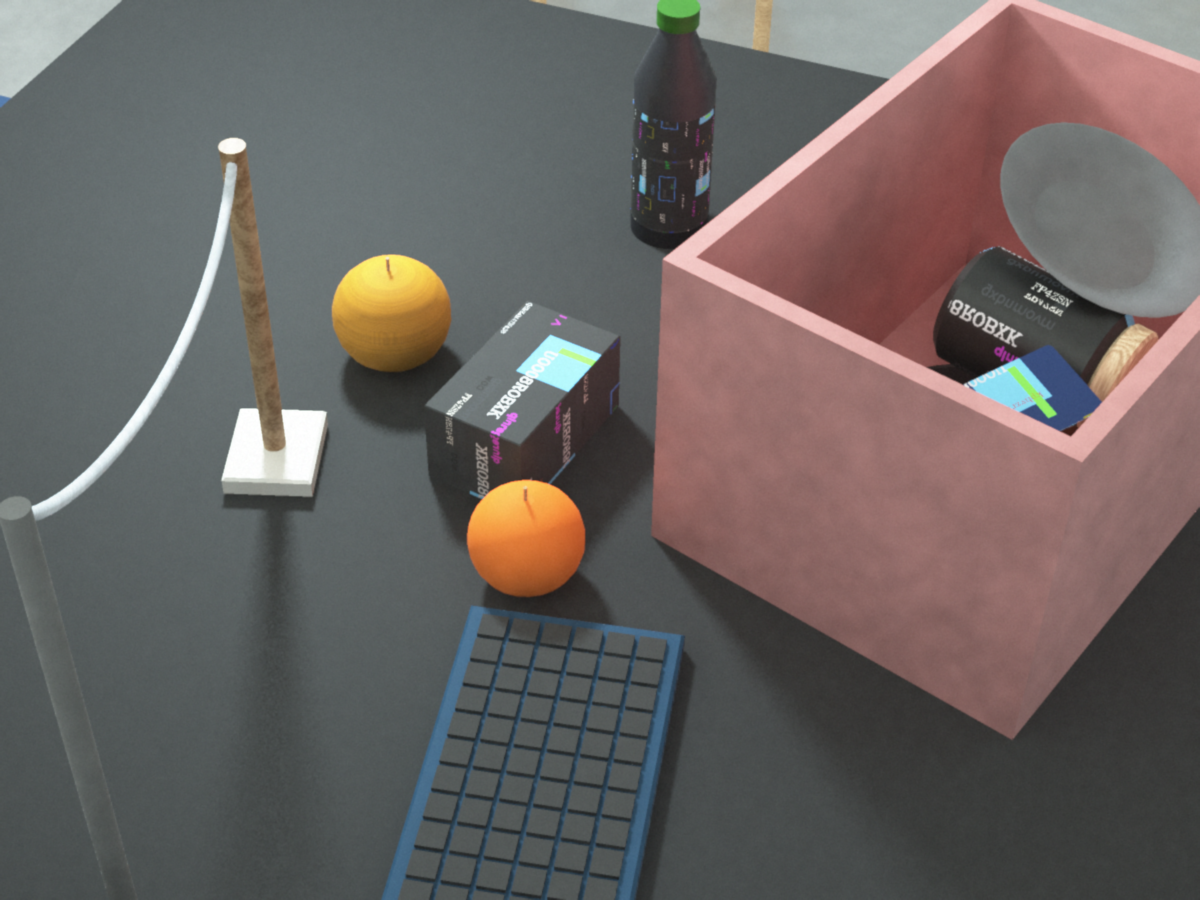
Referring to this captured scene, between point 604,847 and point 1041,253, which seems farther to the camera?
point 1041,253

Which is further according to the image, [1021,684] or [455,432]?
[455,432]

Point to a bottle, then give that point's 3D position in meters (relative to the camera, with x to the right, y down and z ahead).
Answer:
(672, 130), at (0.051, -0.226, 1.369)

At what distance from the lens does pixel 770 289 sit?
1.173 metres

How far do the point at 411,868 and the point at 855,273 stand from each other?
0.497 m

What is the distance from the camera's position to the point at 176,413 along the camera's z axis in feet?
4.276

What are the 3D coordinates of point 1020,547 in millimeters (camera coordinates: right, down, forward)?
(222, 51, 1018)

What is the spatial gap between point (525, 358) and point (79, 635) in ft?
1.075

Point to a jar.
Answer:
[1030, 318]

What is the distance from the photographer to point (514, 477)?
1.215 metres

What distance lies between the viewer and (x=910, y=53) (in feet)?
11.037

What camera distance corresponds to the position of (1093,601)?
112.0 cm

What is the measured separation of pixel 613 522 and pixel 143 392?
0.342 meters

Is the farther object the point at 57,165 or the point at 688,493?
the point at 57,165

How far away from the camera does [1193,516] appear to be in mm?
1242

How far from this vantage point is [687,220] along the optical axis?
1.426m

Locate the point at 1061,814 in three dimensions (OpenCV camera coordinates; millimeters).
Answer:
(256, 202, 1071)

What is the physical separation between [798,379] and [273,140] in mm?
642

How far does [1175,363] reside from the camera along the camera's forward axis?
3.359ft
